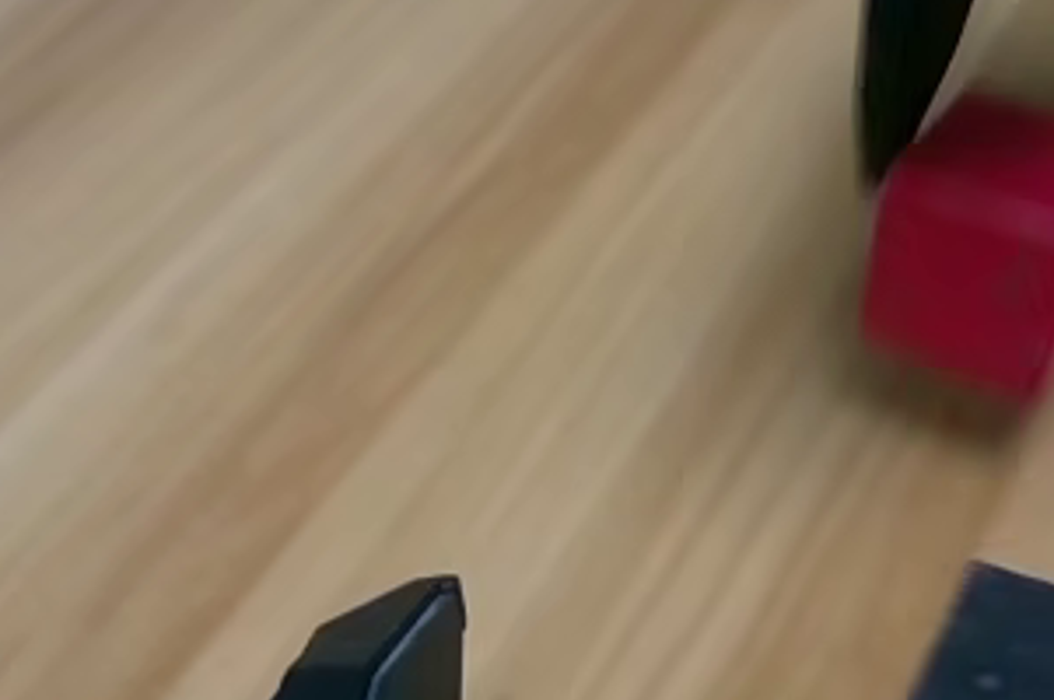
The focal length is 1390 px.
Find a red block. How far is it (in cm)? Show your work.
Pixel: (982, 288)
Edges: (949, 374), (1037, 108)
Size in the image = sqrt((1037 - 949)**2 + (374 - 108)**2) = 280 px
Physical size ~ 5.4 cm
Depth = focal length * physical size / size in the image = 1390 * 5.4 / 280 = 26.8 cm
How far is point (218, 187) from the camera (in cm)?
36.4
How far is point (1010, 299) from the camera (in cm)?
26.0
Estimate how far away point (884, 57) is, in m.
0.261
